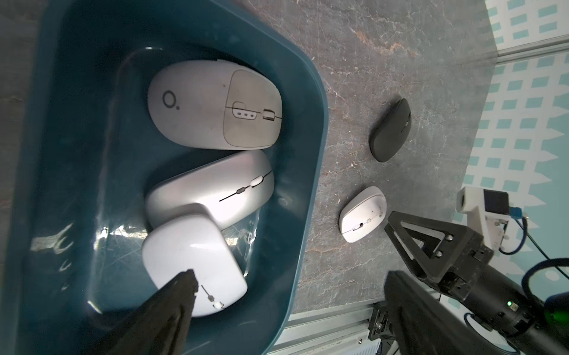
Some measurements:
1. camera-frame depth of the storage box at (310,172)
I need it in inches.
Depth: 7.0 inches.
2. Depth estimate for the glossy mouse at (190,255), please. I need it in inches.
Its depth is about 6.2 inches.
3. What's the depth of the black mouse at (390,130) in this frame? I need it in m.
Close to 0.307 metres.
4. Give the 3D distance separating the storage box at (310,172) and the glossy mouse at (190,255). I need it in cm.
It comes to 11.7 centimetres.
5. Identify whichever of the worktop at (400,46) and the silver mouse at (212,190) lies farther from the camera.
It would be the worktop.
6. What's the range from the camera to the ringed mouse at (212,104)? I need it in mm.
About 142 millimetres from the camera.
